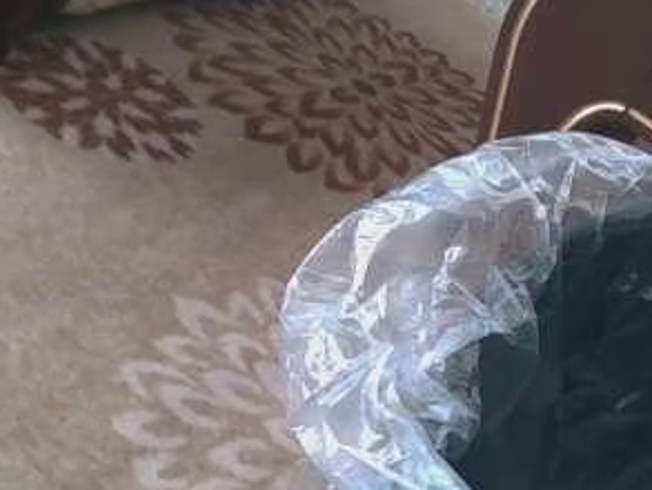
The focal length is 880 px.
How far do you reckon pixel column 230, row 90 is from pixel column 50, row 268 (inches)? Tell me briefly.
The Euclidean distance from pixel column 230, row 90 to pixel column 50, row 268 measures 16.7 in.

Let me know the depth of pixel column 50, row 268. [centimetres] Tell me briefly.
The depth of pixel column 50, row 268 is 72.2 cm.

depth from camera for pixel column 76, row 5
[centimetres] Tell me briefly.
The range from the camera to pixel column 76, row 5 is 95.0 cm.

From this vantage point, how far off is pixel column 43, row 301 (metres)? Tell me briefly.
The depth of pixel column 43, row 301 is 0.692 m.

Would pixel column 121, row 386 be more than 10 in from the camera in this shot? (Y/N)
Y

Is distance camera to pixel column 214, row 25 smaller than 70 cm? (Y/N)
N

